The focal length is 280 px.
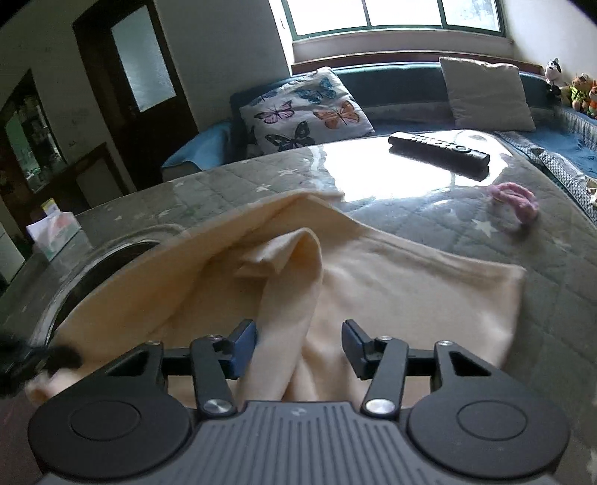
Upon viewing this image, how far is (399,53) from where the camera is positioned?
1566 mm

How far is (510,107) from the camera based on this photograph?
3.673ft

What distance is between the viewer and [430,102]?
137.9 centimetres

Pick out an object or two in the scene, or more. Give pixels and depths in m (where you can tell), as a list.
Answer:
- black remote (438, 149): 0.338 m
- garment (392, 284): 0.202 m
- pink hair tie (517, 200)
- butterfly pillow (304, 112): 1.308 m
- tissue box (56, 230)

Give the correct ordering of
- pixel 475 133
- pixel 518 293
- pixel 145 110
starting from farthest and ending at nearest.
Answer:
pixel 145 110
pixel 475 133
pixel 518 293

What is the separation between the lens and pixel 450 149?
32.4cm

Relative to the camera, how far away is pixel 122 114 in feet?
6.359

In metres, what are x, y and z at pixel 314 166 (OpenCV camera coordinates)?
(0.024, -0.137, 0.398)

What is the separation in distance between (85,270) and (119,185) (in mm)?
2415

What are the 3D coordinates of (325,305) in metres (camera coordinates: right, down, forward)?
(0.020, 0.034, 0.202)

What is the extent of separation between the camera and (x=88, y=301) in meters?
0.142

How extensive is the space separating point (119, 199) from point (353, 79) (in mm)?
1459

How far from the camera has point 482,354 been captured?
0.423 feet

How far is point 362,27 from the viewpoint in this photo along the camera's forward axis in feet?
5.680

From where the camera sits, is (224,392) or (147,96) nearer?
(224,392)

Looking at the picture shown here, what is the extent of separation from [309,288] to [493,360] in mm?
122

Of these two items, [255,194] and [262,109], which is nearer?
[255,194]

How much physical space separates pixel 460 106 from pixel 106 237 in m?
1.804
